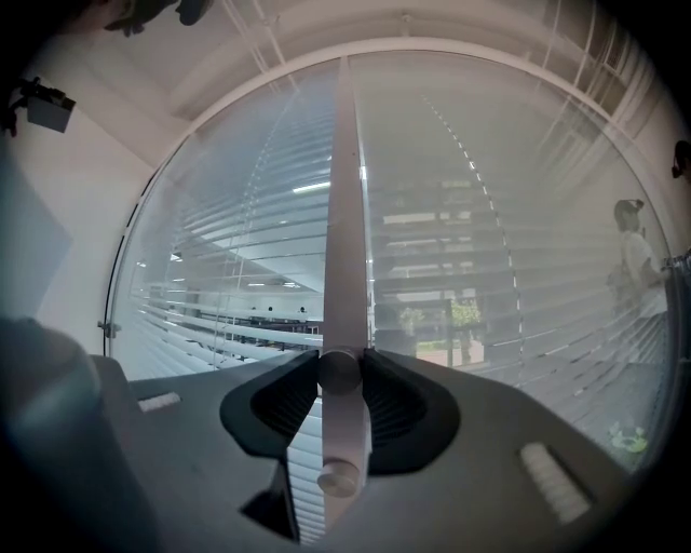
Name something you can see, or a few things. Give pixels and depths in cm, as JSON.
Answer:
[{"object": "small round knob", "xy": [339, 372], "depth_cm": 11.4}]

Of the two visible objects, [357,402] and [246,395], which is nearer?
[246,395]

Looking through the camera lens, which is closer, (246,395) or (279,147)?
(246,395)

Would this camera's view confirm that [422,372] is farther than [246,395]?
Yes

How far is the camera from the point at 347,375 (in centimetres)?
11.2

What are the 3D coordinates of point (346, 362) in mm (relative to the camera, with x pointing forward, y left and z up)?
(112, -4, -68)

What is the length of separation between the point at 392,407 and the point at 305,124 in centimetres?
43.6

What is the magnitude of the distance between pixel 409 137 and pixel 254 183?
10.13 inches

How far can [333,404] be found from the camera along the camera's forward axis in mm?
112

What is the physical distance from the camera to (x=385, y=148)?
0.573 ft

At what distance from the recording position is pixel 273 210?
0.220 metres

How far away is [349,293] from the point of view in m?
0.135

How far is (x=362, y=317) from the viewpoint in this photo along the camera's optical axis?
0.425 ft

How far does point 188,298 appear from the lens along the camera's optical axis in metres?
0.222

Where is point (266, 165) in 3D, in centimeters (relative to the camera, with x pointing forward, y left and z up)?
(25.2, 13.5, 19.1)

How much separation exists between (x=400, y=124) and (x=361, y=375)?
0.320 meters

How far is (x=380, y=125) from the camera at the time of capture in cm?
19.7

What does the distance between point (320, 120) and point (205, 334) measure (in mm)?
431
